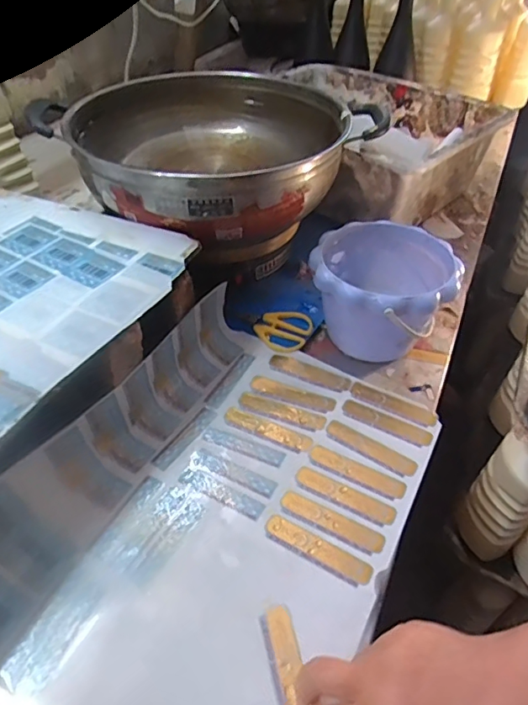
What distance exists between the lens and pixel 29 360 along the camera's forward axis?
1.344 ft

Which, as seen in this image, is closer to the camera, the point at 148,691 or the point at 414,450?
the point at 148,691

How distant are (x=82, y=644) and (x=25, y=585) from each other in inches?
2.78

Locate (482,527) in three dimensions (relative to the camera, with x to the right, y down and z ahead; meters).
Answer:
(0.280, 0.225, 0.658)

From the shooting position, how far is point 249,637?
38.3cm

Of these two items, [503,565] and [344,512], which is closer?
[344,512]

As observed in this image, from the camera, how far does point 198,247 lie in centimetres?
52.7

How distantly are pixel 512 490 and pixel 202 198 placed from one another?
0.476m

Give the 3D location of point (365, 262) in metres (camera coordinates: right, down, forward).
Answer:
(0.123, -0.110, 0.625)

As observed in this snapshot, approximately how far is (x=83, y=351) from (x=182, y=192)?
201mm

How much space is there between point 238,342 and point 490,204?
0.557 meters

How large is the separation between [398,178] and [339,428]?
361mm

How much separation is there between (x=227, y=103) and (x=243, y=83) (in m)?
0.036

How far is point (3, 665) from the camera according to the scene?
0.372 metres

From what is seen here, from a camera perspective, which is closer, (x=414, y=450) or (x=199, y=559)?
(x=199, y=559)

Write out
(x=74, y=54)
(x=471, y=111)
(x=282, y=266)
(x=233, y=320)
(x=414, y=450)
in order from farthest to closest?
(x=74, y=54)
(x=471, y=111)
(x=282, y=266)
(x=233, y=320)
(x=414, y=450)

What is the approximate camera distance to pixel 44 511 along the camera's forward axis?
43.0cm

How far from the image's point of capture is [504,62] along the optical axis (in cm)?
116.6

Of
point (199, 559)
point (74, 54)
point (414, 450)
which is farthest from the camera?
point (74, 54)

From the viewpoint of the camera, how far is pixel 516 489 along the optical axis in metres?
0.586

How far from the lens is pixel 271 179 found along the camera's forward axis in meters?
0.516

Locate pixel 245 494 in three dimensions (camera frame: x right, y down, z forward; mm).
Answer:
(-17, 129, 469)

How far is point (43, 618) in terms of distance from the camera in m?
0.395
